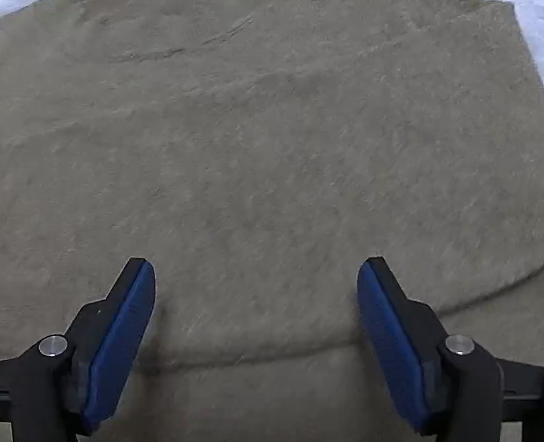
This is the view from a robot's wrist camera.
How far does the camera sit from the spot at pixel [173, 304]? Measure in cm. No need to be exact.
Somewhere near 15 cm.
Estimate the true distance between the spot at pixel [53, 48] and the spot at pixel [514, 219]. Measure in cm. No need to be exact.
It comes to 27 cm.
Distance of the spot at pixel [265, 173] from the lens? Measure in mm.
167 mm.
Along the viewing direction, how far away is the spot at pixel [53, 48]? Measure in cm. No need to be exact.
It's about 21 cm away.
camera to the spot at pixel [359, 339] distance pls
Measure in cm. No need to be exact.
That's 14 cm.
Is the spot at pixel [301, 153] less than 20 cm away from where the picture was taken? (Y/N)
Y.
